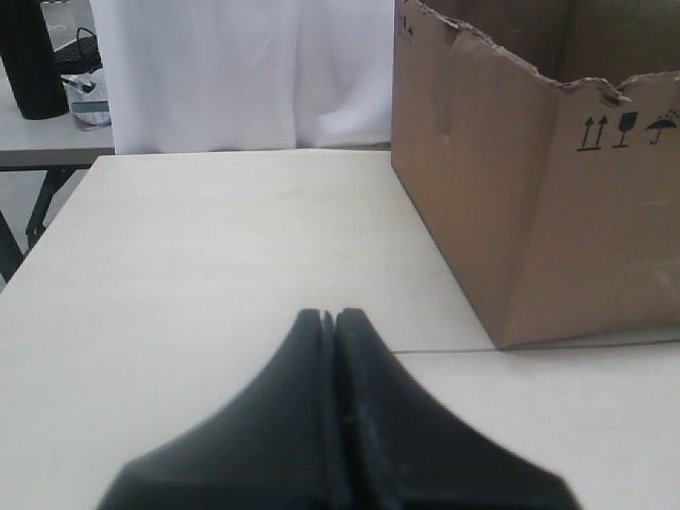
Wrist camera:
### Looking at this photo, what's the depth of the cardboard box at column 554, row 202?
30.2 centimeters.

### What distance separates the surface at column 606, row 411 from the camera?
32.8 centimeters.

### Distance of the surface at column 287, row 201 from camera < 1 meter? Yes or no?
Yes.

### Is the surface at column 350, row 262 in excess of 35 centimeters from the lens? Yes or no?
Yes.

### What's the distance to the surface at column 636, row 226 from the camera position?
32.0 centimeters.

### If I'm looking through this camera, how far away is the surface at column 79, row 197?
59.1 centimeters.

